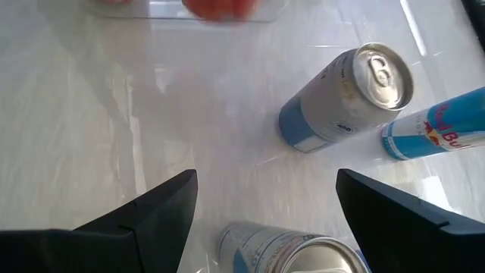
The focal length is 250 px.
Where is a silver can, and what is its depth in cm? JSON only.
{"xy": [356, 95], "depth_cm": 16.9}
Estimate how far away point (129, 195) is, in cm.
21.8
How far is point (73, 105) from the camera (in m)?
0.226
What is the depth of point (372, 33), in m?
0.373
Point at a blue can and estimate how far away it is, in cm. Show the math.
Location: (445, 128)
Edge pixels: (430, 107), (447, 151)
Apparent size = sqrt((447 - 430)**2 + (151 - 107)**2) = 47 px
Actual size ~ 4.8 cm
Distance from the camera = focal length * actual size / apparent size = 250 * 4.8 / 47 = 25.5 cm
